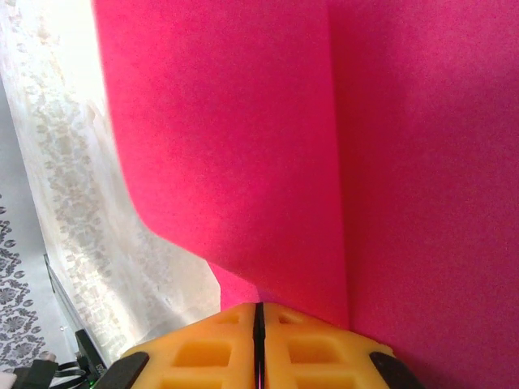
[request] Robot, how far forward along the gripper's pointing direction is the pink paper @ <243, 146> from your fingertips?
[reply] Approximately 0.01 m.
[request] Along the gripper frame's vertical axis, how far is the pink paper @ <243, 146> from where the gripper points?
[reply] Up by 0.05 m.
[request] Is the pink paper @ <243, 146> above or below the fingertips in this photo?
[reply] Above.
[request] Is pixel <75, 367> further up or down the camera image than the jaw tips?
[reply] Down.
